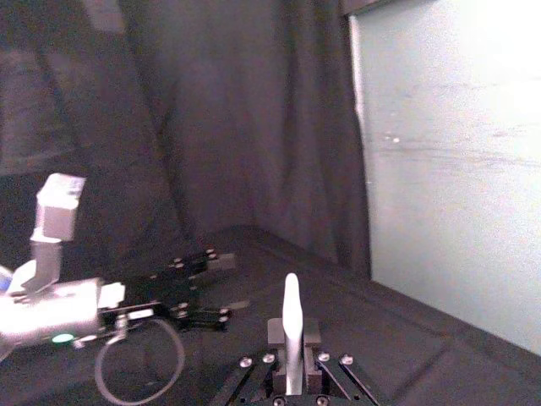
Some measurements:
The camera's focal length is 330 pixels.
A string stretched from the point at 126,268 to the point at 107,25 would measure 48.3 cm.
Measured point to point, the point at 184,15 and the point at 145,228 are 46.3 cm apart.
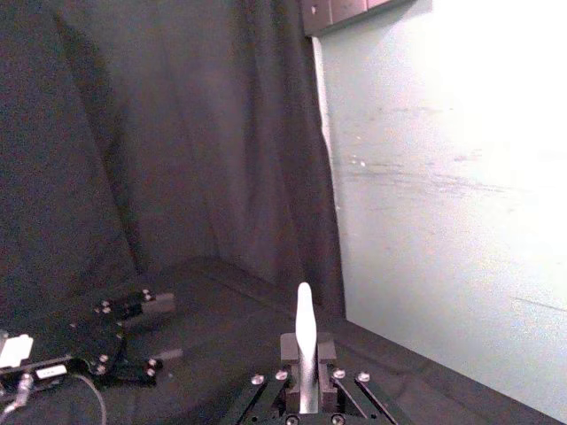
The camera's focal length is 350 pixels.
A string stretched from the point at 507,388 to the point at 204,182 would measure 74.6 cm.
Measured point to point, the point at 435,350 and the point at 232,195 are 57.8 cm apart.
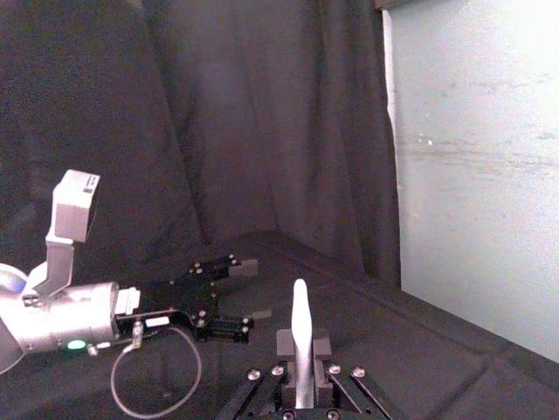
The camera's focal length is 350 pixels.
A string stretched from the point at 448,81 to the point at 102,305 would measure 70.1 cm.
Measured point to point, the point at 147,44 and the point at 355,241 are 64.8 cm apart.
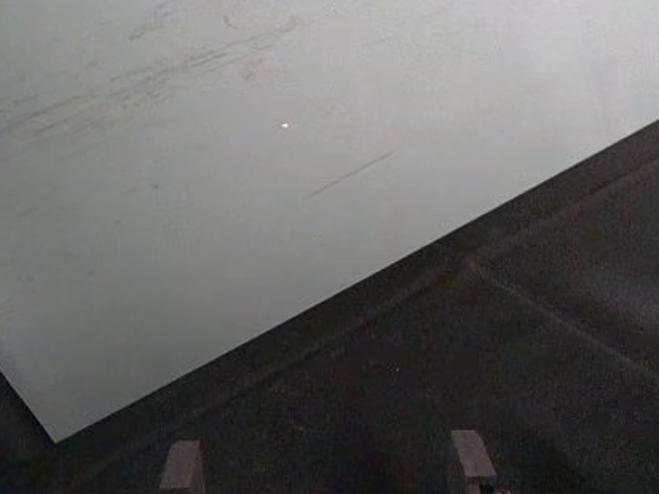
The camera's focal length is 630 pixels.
A string stretched from the point at 303,345 to the point at 390,2 would measure 44.8 cm.
Measured point to point, the point at 514,69 and the point at 3,413 are 70.9 cm apart.
